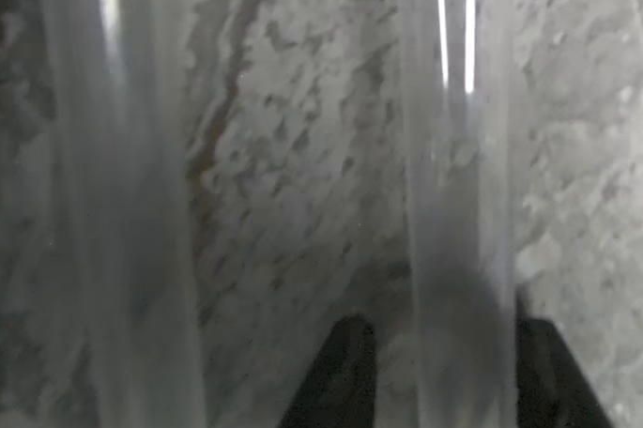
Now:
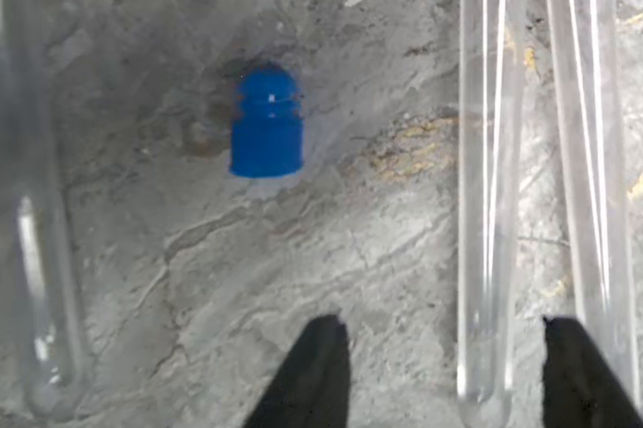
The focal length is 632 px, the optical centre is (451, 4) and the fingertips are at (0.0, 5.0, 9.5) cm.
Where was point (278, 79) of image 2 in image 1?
out of view
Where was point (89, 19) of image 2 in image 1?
[561, 221]
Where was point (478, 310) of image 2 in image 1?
out of view
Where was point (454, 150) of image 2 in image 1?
out of view
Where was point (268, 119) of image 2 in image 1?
out of view
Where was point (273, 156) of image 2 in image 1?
out of view
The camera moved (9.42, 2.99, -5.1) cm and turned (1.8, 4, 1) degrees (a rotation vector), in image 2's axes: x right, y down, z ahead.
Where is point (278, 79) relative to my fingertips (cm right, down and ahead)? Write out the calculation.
Match in image 1: out of view, so can't triangulate
Estimated depth: about 14.2 cm
Right of the camera = (x - centre x) * depth / focal length = (278 - 451) * 14.2 / 632 = -3.9 cm
Down from the camera = (y - centre y) * depth / focal length = (79 - 4) * 14.2 / 632 = 1.7 cm
Offset = (right, down, depth) - fingertips = (-3.9, 1.7, 14.2) - (0.0, 5.0, 9.5) = (-3.9, -3.3, 4.7) cm
If I closed now, would that point be between the fingertips? no
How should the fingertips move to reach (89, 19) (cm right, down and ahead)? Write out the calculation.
Match in image 1: (561, 221)
Lens distortion: small
With the camera's turn undone = (561, 221) rotated by (-1.8, -4, -1) degrees = (521, 240)
Disparity in x = 521 - 89 = 432 px
Pixels from centre = 521 - 451 = 70 px
Depth = (focal length * move right - pixels from centre * move ahead) / disparity = (632 * 9.42 - 70 * (-5.1)) / 432 = (5953.44 - (-357)) / 432 = 6310.44 / 432 = 14.6 cm
Right of the camera = (x - centre x) * depth / focal length = (89 - 451) * 14.6 / 632 = -8.4 cm
Down from the camera = (y - centre y) * depth / focal length = (19 - 4) * 14.6 / 632 = 0.3 cm
Offset = (right, down, depth) - fingertips = (-8.4, 0.3, 14.6) - (0.0, 5.0, 9.5) = (-8.4, -4.7, 5.1) cm
If I closed now, would that point be between the fingertips? no
